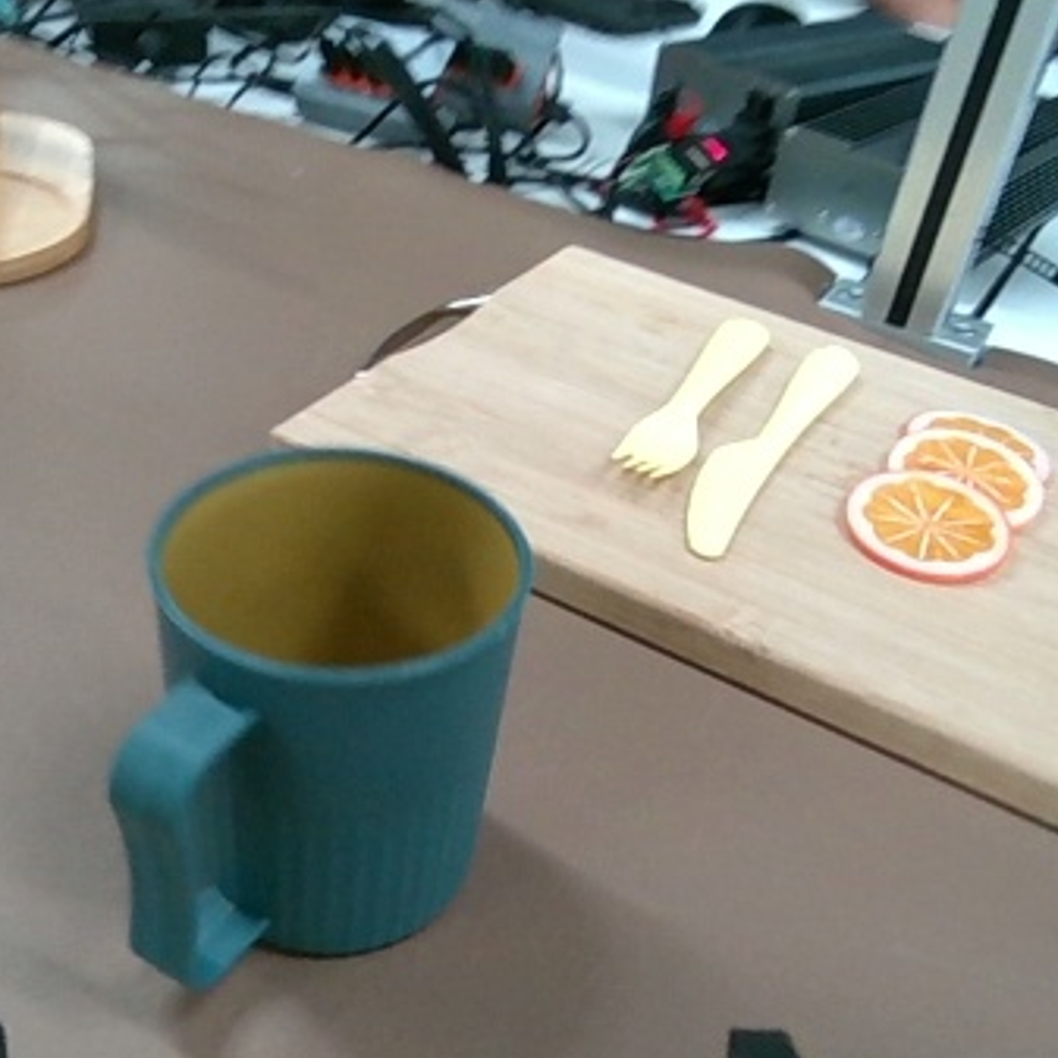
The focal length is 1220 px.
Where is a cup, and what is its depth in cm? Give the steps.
Location: (340, 591)
Edges: (276, 947), (358, 454)
Size in the image = sqrt((358 - 276)^2 + (947 - 454)^2) = 500 px
Real size ≈ 12.0 cm
Depth = focal length * real size / size in the image = 1220 * 12.0 / 500 = 29.3 cm
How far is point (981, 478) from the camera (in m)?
0.453
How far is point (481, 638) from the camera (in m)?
0.248
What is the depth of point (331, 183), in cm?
68.7
